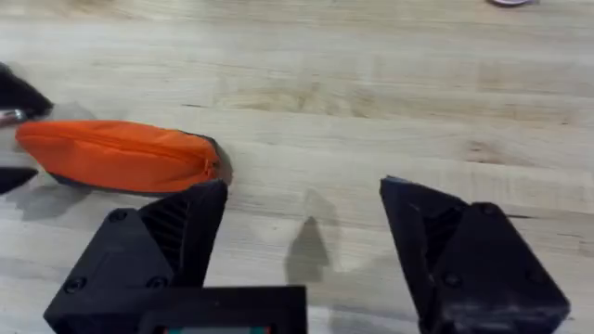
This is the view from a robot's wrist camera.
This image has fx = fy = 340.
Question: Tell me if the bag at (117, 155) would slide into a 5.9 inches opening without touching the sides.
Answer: Yep

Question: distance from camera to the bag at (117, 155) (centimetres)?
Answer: About 35.4 centimetres

